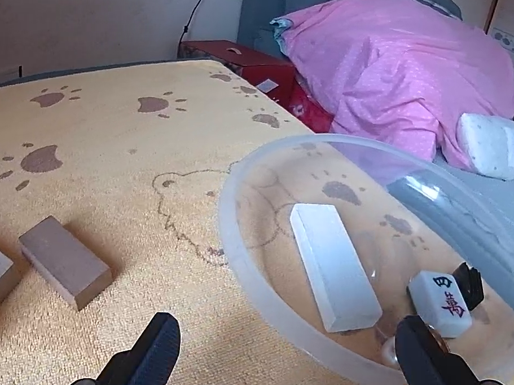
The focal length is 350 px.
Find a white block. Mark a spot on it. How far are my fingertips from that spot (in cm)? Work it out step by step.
Where the fingertips would meet: at (284, 315), depth ≈ 13.1 cm
White block: at (342, 291), depth ≈ 18.6 cm
Forward = object depth − fingertip depth = 18.6 − 13.1 = 5.5 cm
Right of the fingertips ≈ 3.2 cm
Down from the fingertips ≈ 0.2 cm
Distance = √(forward² + right² + down²) = √(5.5² + 3.2² + 0.2²) = 6.4 cm
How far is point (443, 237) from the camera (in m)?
0.274
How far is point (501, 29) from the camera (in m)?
2.742
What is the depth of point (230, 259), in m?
0.163
